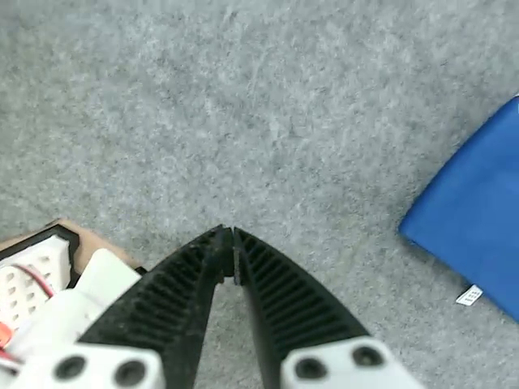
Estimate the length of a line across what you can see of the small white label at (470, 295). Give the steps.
Physical size ≈ 1.8 cm
Edge pixels: (461, 304), (479, 287)
Apparent size = sqrt((479 - 461)^2 + (304 - 287)^2) = 25 px
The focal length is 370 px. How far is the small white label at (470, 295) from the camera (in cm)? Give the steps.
Depth = focal length * physical size / apparent size = 370 * 1.8 / 25 = 26.6 cm
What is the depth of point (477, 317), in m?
0.275
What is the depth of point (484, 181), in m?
0.235
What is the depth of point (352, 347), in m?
0.078
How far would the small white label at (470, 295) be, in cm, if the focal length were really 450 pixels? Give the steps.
Depth = focal length * physical size / apparent size = 450 * 1.8 / 25 = 32.4 cm
